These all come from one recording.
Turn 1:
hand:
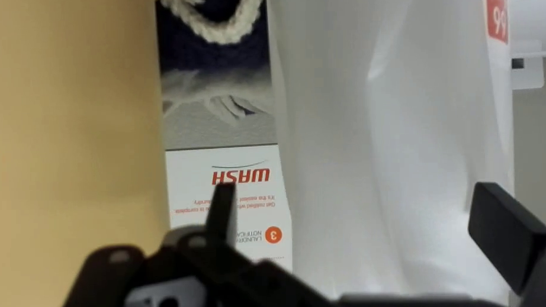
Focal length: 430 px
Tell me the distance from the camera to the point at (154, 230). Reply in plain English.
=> That's 17.0 centimeters.
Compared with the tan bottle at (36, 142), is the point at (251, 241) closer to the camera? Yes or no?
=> no
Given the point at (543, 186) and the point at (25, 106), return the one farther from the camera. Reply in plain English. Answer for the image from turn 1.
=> The point at (543, 186).
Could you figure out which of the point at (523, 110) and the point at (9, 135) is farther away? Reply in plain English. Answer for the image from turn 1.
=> The point at (523, 110) is further.
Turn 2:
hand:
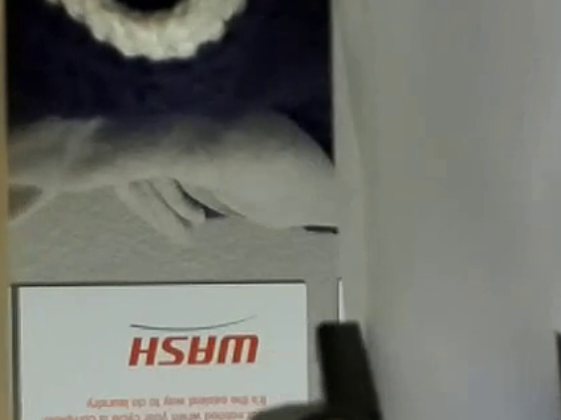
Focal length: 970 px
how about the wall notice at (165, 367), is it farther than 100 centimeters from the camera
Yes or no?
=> no
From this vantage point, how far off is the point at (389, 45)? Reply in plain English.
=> About 16.3 centimeters from the camera.
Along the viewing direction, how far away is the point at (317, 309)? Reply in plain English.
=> Close to 83.2 centimeters.
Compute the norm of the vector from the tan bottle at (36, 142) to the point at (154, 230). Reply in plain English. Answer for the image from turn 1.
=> approx 5.4 centimeters
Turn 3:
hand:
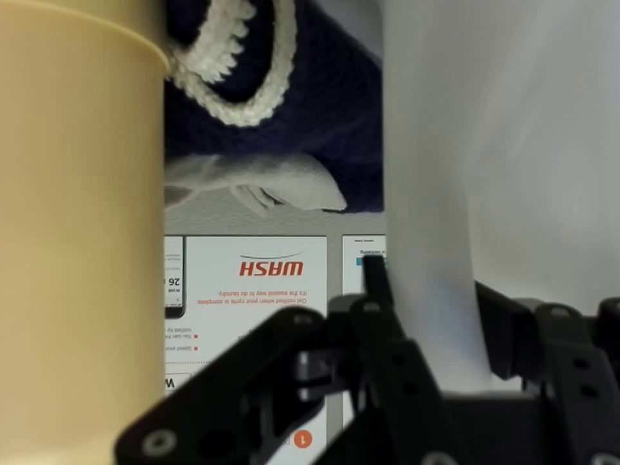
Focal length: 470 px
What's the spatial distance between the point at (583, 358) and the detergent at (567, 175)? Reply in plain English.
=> Looks like 10.6 centimeters.
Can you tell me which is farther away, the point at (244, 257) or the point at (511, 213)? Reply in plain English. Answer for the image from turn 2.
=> It would be the point at (244, 257).
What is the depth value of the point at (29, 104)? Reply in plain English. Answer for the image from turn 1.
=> Around 14.0 centimeters.
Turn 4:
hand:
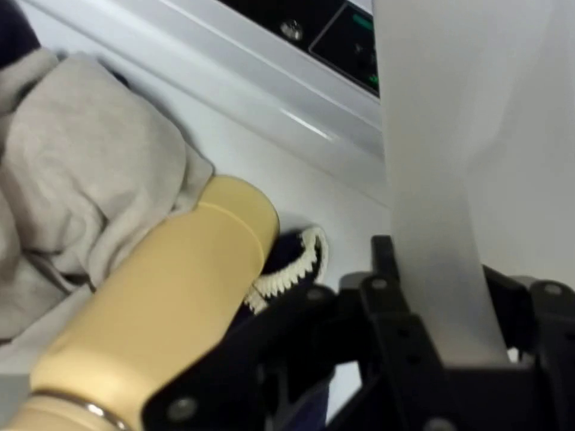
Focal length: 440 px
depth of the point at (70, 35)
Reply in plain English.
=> Somewhere near 35.0 centimeters.
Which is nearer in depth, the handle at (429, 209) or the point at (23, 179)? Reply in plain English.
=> The handle at (429, 209), by the look of it.
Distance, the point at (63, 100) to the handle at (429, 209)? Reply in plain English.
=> Around 26.8 centimeters, point to point.
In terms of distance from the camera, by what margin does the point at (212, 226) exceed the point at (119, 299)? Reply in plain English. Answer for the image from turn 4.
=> Close to 6.5 centimeters.
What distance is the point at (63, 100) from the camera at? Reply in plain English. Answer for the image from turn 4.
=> Its depth is about 30.8 centimeters.
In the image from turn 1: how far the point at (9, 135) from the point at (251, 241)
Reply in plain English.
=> That's roughly 71.3 centimeters.
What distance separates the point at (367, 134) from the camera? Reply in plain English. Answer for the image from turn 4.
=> Somewhere near 34.7 centimeters.
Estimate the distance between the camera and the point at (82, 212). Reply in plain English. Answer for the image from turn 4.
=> The camera is 32.2 centimeters from the point at (82, 212).
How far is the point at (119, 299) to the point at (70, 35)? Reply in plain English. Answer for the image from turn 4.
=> They're about 21.4 centimeters apart.
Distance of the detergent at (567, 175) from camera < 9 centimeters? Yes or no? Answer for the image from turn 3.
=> no
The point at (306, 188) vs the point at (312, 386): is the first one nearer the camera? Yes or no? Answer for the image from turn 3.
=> no
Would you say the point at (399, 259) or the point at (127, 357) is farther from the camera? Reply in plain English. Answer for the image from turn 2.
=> The point at (127, 357) sits farther back.
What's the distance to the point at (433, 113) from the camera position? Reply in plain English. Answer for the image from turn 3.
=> 15.9 centimeters, roughly.
